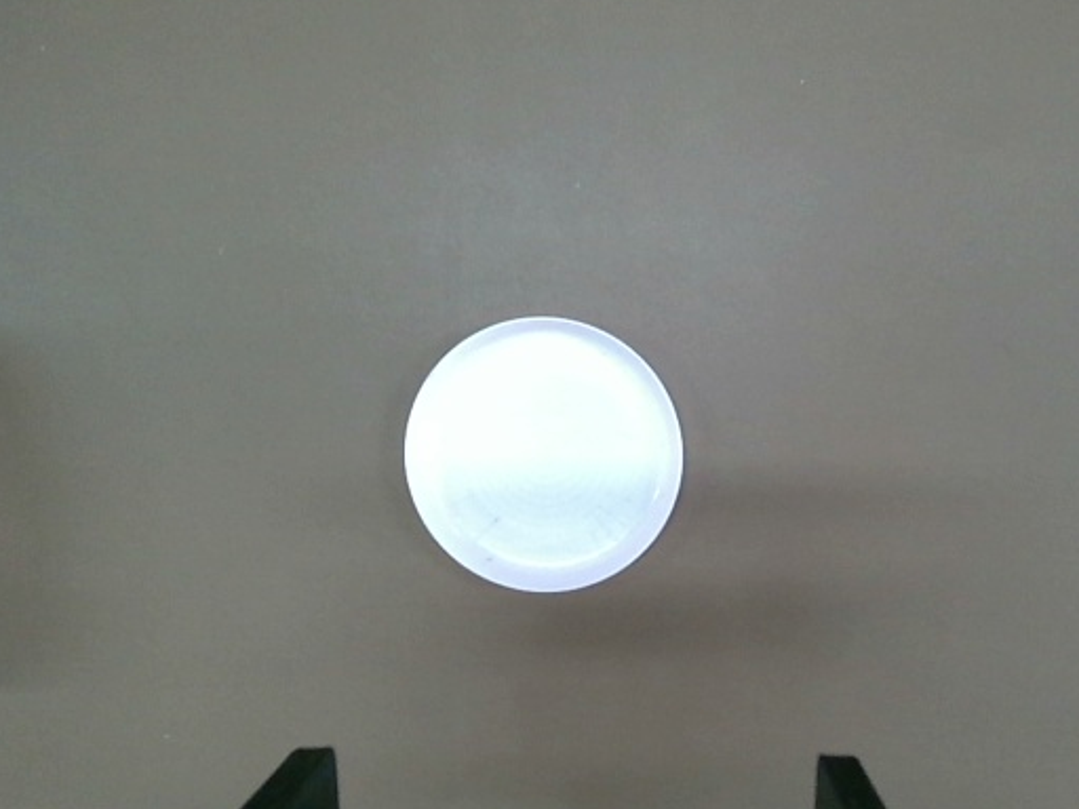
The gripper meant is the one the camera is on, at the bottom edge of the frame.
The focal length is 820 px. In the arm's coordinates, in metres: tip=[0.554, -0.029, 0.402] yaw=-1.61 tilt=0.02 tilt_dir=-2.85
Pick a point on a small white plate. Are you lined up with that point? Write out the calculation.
Small white plate: at (540, 443)
Spot straight below the gripper: (613, 489)
Offset right in the image ~ -0.048 m
Offset up in the image ~ 0.031 m
Image right, in the arm's axes = (cos(yaw), sin(yaw)) = (cos(-1.61), sin(-1.61)) = (-0.039, -0.999)
Image up, in the arm's axes = (-sin(yaw), cos(yaw)) = (0.999, -0.039)
Move = offset right * image right + offset up * image up = -0.048 * (-0.039, -0.999) + 0.031 * (0.999, -0.039) = (0.033, 0.047) m
New position = tip + move = (0.554, -0.029) + (0.033, 0.047) = (0.587, 0.018) m
Distance to move = sqrt(0.033**2 + 0.047**2) = 0.057 m
Lined up (within 0.02 m)? 0.057 >= 0.02, so no
